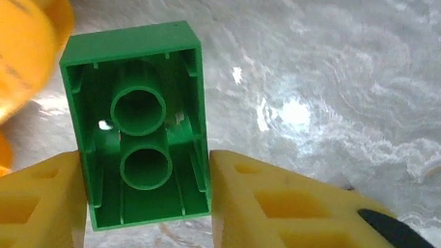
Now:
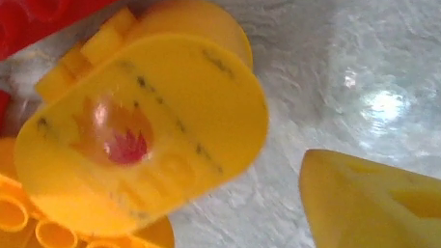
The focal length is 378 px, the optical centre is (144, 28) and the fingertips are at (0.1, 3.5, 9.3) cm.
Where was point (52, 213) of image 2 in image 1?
out of view
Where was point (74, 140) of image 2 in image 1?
out of view
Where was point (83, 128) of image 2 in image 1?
out of view
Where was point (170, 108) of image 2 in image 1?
out of view
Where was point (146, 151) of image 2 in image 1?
out of view
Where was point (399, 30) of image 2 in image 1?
out of view
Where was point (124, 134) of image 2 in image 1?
out of view
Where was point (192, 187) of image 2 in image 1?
[8, 102]
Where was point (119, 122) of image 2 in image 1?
out of view
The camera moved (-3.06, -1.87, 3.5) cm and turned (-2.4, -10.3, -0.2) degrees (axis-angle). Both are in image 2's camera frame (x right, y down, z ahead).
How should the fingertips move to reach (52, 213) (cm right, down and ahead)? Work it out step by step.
Match in image 1: out of view, so can't triangulate
Depth by eye ≈ 9.3 cm
Right of the camera = (x − centre x) × depth ÷ focal length = (52 − 144) × 9.3 ÷ 378 = -2.3 cm
Down from the camera = (y − centre y) × depth ÷ focal length = (213 − 28) × 9.3 ÷ 378 = 4.6 cm
From the fingertips = (right, down, depth) − fingertips = (-2.3, 4.6, 9.3) − (0.1, 3.5, 9.3) = (-2.4, 1.1, 0.0) cm
Would closing now pinch that exact spot? maybe
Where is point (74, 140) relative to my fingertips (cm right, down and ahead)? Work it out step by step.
Match in image 1: out of view, so can't triangulate
Depth by eye ≈ 8.5 cm
Right of the camera = (x − centre x) × depth ÷ focal length = (74 − 144) × 8.5 ÷ 378 = -1.6 cm
Down from the camera = (y − centre y) × depth ÷ focal length = (140 − 28) × 8.5 ÷ 378 = 2.5 cm
From the fingertips = (right, down, depth) − fingertips = (-1.6, 2.5, 8.5) − (0.1, 3.5, 9.3) = (-1.7, -1.0, -0.8) cm
Would closing now pinch that exact spot? maybe
